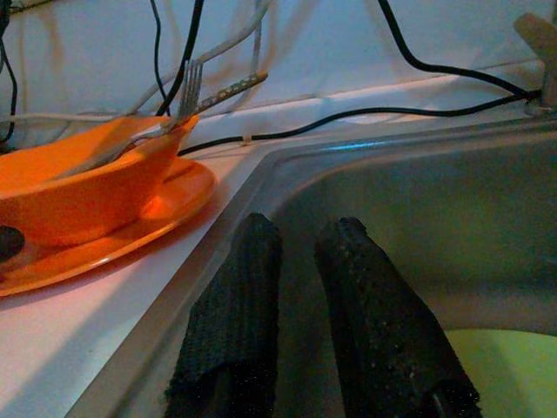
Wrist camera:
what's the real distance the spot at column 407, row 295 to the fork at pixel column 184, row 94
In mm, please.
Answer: 199 mm
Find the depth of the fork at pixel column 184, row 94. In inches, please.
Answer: 8.8 in
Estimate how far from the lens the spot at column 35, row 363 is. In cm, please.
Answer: 15.2 cm
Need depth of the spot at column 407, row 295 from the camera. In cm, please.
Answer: 6.6 cm
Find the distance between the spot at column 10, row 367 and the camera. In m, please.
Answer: 0.153 m
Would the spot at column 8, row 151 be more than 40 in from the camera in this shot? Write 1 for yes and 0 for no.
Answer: 0
